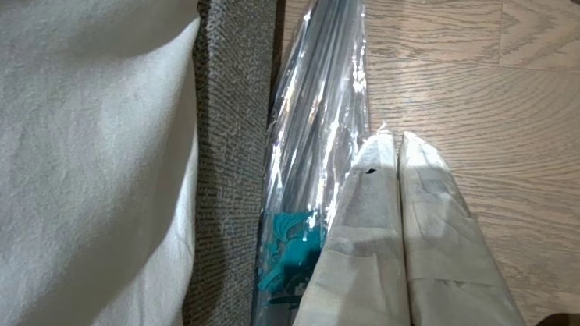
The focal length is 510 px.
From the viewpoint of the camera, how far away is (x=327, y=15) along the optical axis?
2.001 ft

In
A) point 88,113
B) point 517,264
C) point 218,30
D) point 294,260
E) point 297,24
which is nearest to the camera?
point 88,113

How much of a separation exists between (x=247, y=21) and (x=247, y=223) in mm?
164

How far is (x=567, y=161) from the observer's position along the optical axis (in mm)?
573

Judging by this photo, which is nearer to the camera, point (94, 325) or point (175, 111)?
point (94, 325)

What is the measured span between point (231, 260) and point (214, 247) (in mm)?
51

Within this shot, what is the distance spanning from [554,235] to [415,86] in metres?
0.24

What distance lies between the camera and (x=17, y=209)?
0.15m

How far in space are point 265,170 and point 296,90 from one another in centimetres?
10.5

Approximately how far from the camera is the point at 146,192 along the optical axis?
224mm

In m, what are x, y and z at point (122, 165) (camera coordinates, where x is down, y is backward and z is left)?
(0.001, -0.203, 0.063)

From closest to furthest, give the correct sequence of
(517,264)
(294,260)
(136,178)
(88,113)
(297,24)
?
(88,113)
(136,178)
(294,260)
(517,264)
(297,24)

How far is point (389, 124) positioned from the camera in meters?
0.60

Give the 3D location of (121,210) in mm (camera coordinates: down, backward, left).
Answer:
(18, -203, 64)

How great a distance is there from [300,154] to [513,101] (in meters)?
0.27

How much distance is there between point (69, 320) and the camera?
17.8 cm

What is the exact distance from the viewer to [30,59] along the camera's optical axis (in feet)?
0.54

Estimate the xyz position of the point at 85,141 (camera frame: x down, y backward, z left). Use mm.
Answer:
(-7, -185, 70)

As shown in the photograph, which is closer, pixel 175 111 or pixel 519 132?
pixel 175 111

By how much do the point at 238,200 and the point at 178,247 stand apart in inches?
5.32

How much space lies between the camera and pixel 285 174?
21.78 inches

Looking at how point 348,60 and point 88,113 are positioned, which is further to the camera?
point 348,60

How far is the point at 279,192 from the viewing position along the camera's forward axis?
547 millimetres
